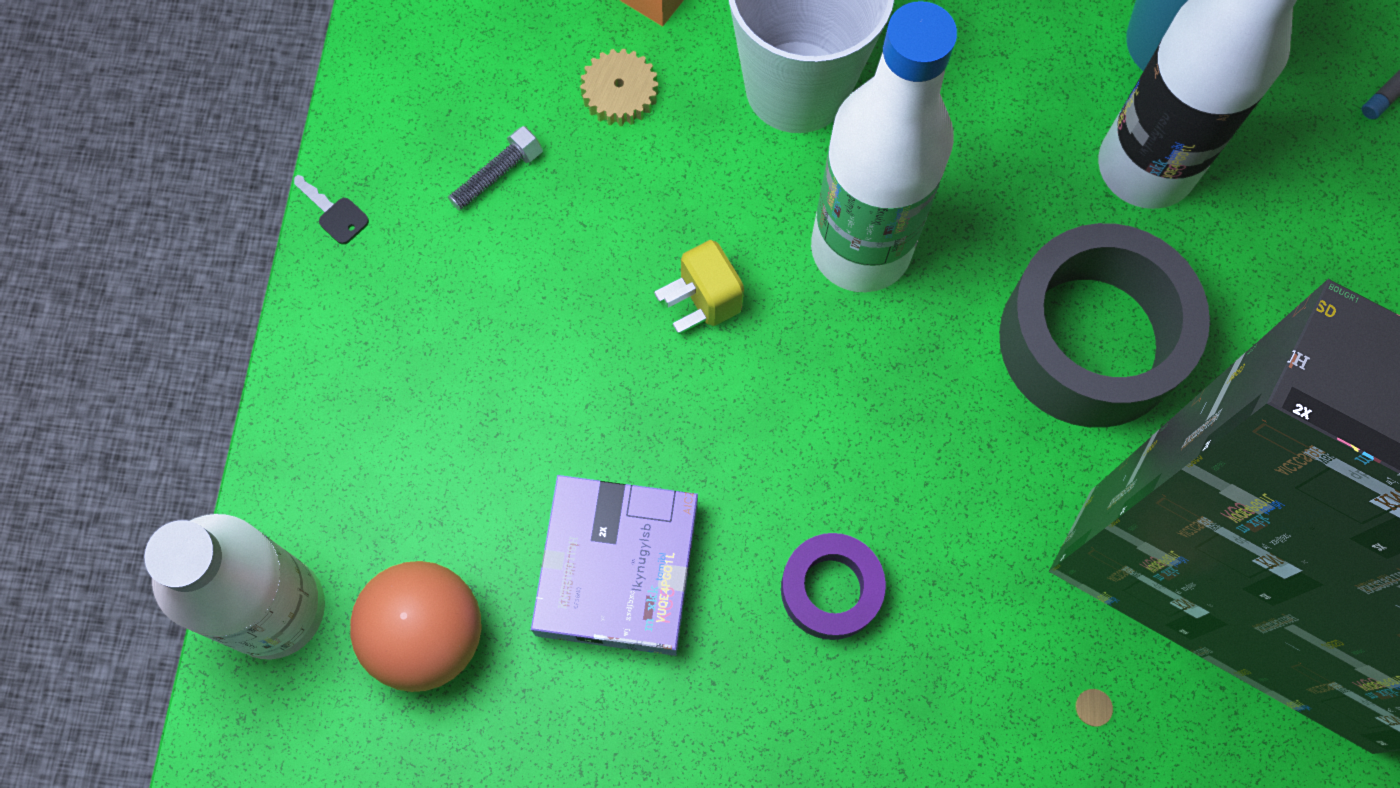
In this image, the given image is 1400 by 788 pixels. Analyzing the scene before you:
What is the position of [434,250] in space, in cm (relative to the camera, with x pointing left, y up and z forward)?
(15.6, 8.4, 83.8)

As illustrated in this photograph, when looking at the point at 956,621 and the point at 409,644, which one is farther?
the point at 956,621

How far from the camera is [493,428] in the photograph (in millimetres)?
805

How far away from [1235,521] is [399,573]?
15.69 inches

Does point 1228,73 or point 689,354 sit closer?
point 1228,73

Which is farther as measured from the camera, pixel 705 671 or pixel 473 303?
pixel 473 303

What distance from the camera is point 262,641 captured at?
71.6 cm

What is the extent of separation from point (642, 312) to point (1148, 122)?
30.0cm

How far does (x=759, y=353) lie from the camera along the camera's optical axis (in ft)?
2.69

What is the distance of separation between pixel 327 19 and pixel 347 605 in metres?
1.29

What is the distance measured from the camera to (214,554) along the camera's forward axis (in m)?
0.63

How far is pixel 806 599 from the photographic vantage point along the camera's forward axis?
0.76 m

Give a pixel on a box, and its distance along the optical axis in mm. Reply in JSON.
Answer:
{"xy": [615, 565], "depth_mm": 755}

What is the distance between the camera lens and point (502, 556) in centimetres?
78.3

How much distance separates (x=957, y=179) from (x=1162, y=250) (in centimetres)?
13.0

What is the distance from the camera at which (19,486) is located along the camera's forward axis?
66.19 inches

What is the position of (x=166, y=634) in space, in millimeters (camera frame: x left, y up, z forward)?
(610, -275, 1630)

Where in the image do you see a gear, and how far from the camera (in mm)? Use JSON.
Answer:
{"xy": [619, 87], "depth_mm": 858}

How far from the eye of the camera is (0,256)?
1770 mm
